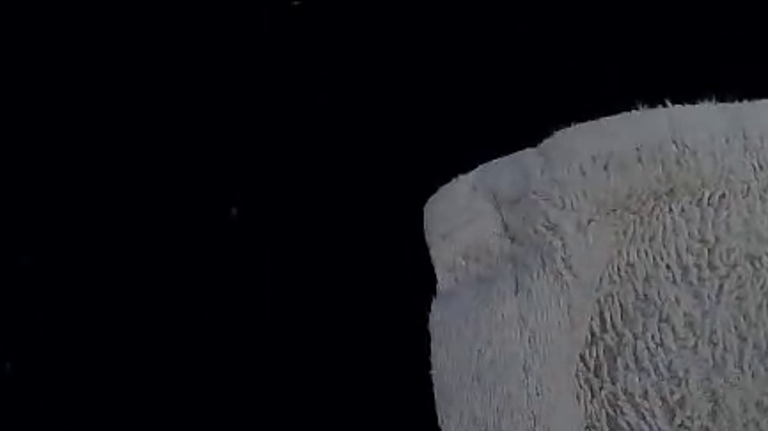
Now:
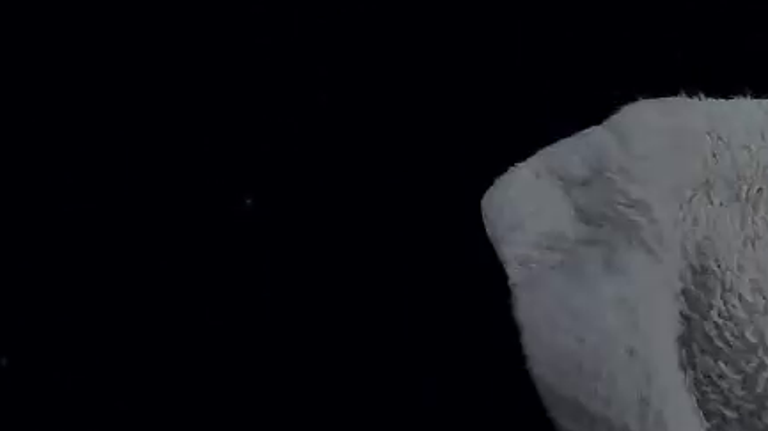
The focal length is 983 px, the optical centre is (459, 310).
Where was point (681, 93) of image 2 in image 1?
[636, 107]
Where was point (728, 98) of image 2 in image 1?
[688, 107]
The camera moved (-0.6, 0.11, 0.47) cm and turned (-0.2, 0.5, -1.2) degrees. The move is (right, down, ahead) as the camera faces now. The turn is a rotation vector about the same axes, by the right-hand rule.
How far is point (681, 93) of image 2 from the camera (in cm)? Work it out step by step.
In image 1: (636, 107)
Lens distortion: too large to triangulate
Depth by eye ≈ 14.3 cm
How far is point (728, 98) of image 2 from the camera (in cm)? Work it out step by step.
In image 1: (688, 107)
Lens distortion: too large to triangulate
Depth by eye ≈ 14.3 cm
